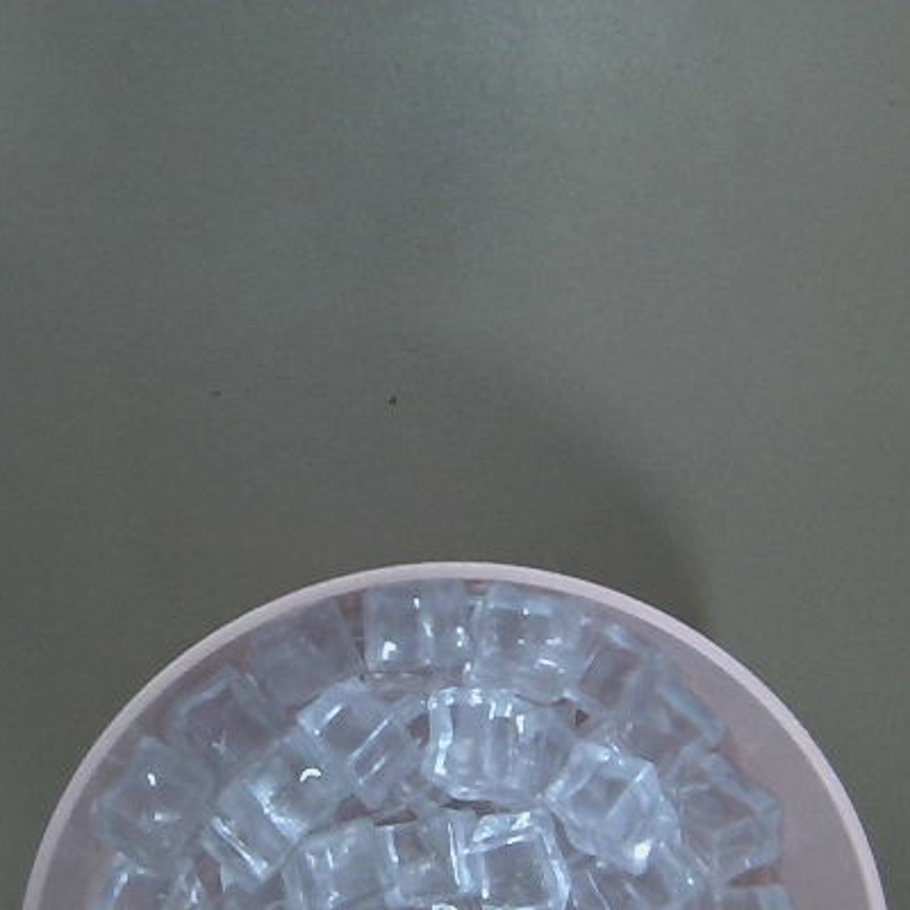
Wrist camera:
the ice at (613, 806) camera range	10.1 inches
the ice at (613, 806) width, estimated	1.2 inches
